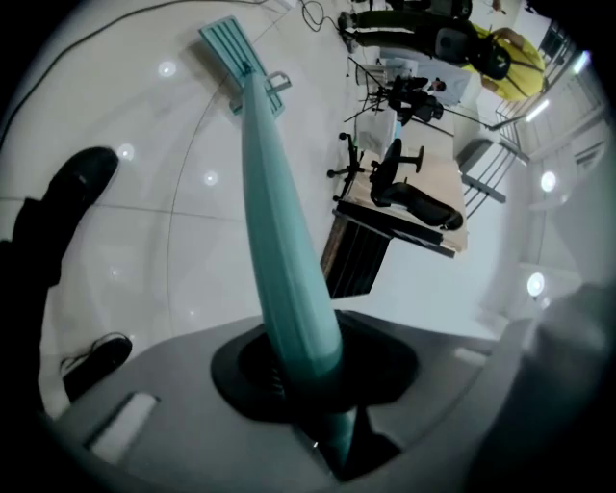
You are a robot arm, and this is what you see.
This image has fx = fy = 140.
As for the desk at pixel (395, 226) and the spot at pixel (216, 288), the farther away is the desk at pixel (395, 226).
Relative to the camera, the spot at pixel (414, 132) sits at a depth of 211 cm.
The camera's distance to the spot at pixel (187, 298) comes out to 40 cm.
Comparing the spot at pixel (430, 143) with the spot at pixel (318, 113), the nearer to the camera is the spot at pixel (318, 113).
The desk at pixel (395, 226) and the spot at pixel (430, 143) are 235 cm apart.
